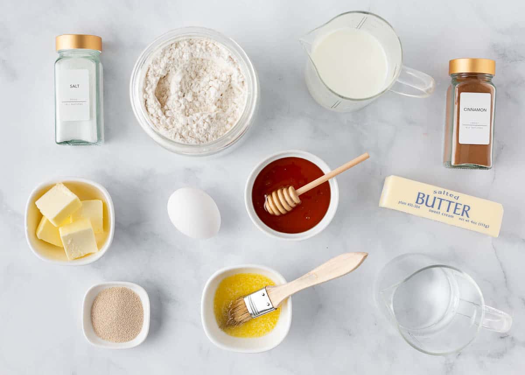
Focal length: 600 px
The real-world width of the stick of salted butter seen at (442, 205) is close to 3.1 cm.
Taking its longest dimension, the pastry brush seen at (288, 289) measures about 14.9 cm.
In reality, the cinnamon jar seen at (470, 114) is 4.6 cm wide.
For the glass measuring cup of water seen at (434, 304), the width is 8.5 cm.
